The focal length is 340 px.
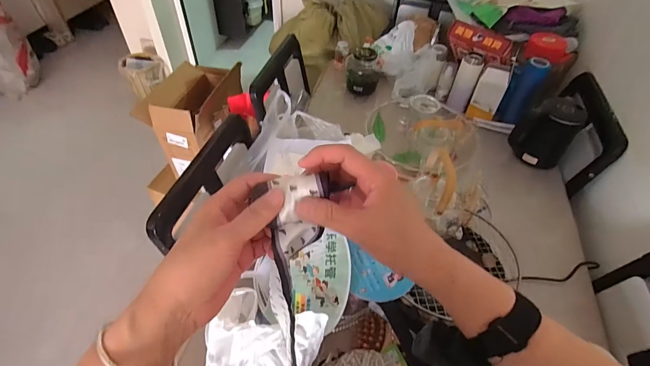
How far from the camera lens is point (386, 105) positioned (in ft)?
3.846

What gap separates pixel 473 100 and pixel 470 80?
0.067 metres

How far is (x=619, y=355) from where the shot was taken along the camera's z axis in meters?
0.668

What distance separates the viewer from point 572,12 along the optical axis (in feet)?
4.098

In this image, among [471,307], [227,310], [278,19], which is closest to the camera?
[471,307]

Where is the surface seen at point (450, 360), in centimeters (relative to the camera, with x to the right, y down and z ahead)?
(10.9, 15.3, 29.8)

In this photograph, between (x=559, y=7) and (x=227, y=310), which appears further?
(x=559, y=7)

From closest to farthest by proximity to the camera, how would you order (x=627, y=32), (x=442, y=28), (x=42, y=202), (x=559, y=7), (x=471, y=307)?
(x=471, y=307), (x=627, y=32), (x=559, y=7), (x=442, y=28), (x=42, y=202)

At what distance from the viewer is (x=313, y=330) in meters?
0.596

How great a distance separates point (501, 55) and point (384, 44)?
0.415 m

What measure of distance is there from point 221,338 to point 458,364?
0.466m

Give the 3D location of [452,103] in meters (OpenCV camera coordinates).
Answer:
(0.441, -0.275, 1.188)

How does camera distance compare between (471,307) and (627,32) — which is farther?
(627,32)

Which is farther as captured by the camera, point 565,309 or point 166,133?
point 166,133

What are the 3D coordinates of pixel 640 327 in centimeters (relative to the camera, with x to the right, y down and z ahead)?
(58.4, 26.7, 63.9)

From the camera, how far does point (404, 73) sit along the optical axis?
1229 mm

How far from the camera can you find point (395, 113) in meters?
1.135

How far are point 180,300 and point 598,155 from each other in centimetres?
105.1

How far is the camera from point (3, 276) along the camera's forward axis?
5.187ft

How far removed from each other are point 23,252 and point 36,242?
66mm

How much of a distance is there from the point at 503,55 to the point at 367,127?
1.499 ft

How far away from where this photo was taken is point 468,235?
73.7 cm

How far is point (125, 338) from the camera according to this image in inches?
9.14
